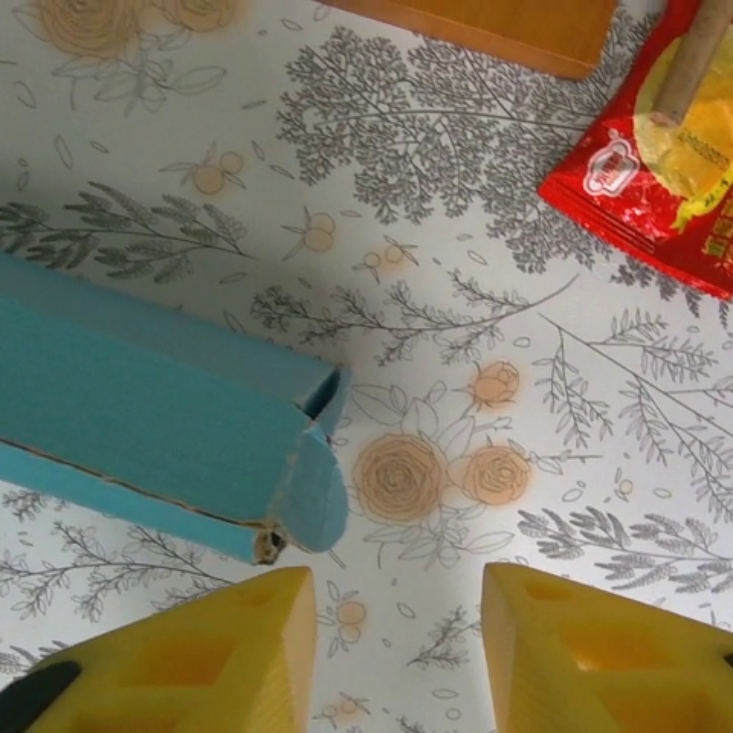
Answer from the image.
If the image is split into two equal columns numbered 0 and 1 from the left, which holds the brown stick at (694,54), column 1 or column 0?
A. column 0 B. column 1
B. column 1
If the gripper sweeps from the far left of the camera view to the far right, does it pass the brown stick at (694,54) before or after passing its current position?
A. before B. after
B. after
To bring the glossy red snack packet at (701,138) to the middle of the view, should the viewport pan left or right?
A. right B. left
A. right
